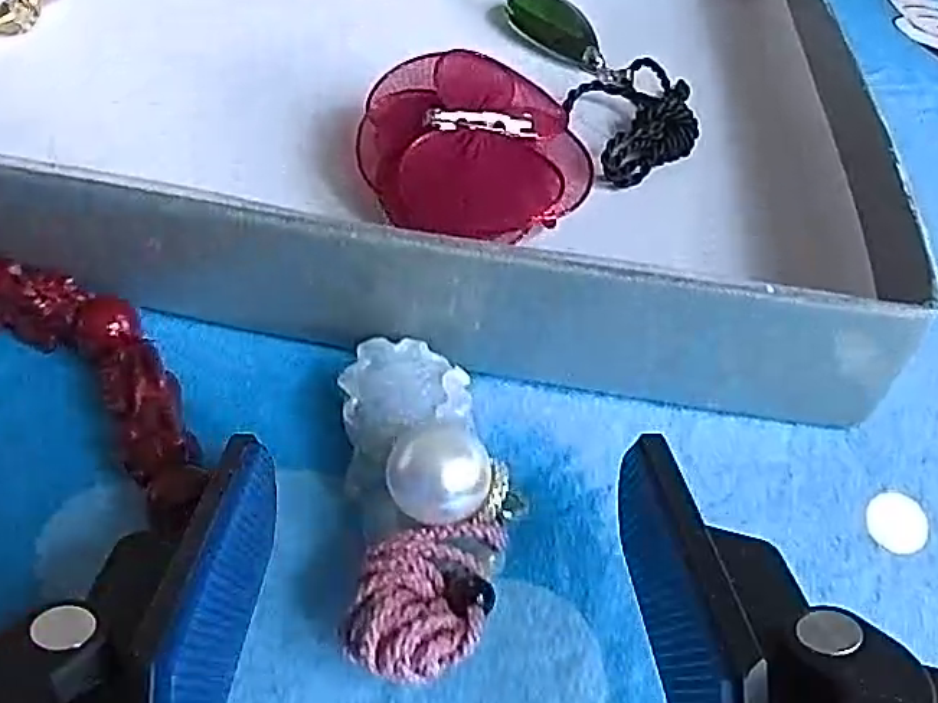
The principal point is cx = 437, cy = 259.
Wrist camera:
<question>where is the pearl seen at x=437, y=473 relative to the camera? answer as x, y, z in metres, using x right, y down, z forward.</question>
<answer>(-0.001, 0.030, 0.114)</answer>
